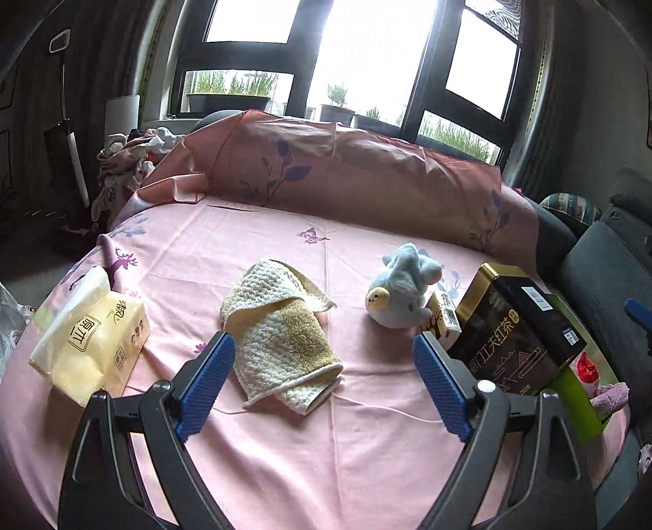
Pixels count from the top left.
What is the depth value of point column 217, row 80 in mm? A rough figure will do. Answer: 923 mm
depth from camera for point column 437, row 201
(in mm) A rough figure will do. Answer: 572 mm
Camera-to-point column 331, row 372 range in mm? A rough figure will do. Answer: 214 mm
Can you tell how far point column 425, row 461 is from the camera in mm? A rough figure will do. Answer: 157 mm
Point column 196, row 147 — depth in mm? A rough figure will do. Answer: 478 mm
